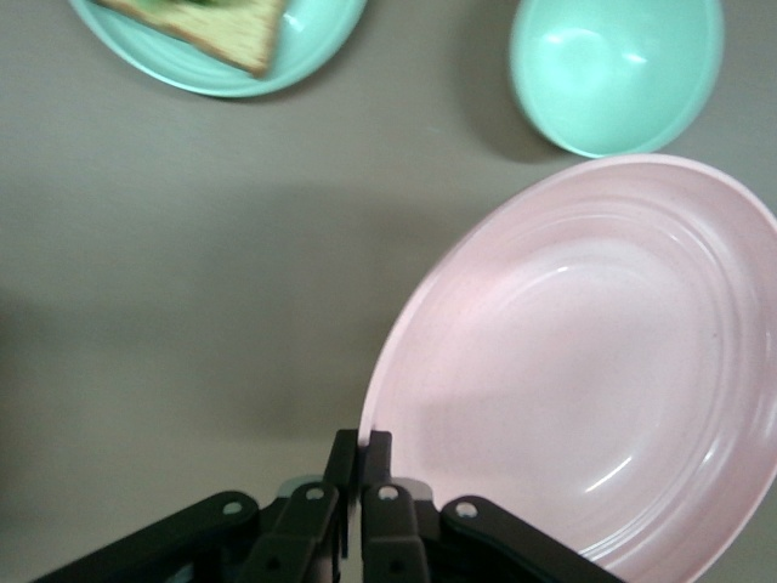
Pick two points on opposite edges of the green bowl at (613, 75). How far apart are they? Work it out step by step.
True span: about 13.7 cm
Edges: (511, 78), (715, 78)
Span in the image = 715 - 511 = 204 px
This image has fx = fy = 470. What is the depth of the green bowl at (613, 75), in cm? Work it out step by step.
Depth = focal length * true span / span in the image = 470 * 13.7 / 204 = 31.6 cm
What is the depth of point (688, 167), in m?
0.16
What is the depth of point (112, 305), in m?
0.36
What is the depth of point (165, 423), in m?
0.39
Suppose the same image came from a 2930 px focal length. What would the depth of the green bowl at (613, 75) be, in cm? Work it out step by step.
Depth = focal length * true span / span in the image = 2930 * 13.7 / 204 = 196.8 cm
